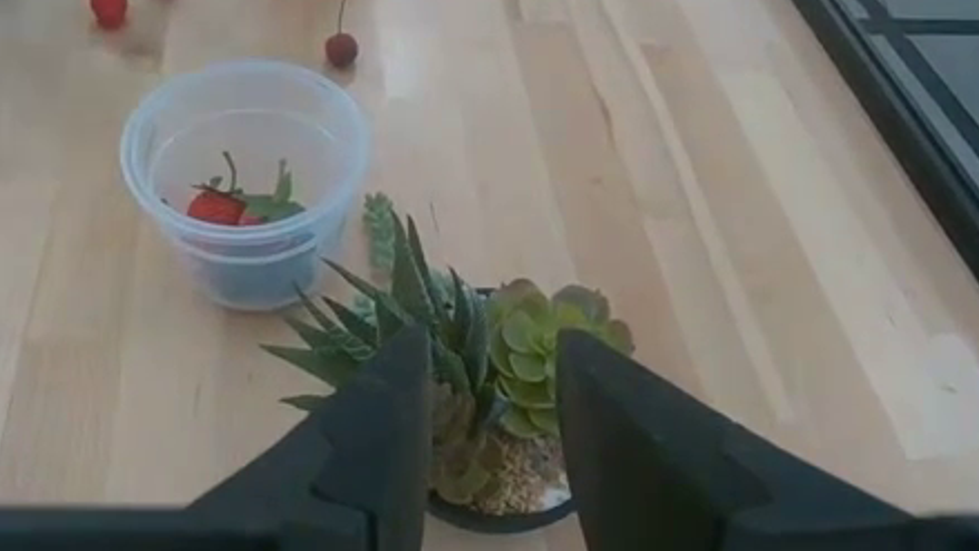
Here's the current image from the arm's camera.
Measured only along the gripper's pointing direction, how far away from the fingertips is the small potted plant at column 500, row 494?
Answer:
The small potted plant at column 500, row 494 is 0.120 m ahead.
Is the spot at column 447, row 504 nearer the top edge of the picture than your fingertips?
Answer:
No.
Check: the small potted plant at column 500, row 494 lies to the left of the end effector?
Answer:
no
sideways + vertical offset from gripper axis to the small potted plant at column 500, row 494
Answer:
Shift 0.018 m right and 0.116 m down.
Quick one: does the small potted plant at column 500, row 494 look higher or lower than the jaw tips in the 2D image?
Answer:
In the 2D image, the small potted plant at column 500, row 494 appears lower than the jaw tips.
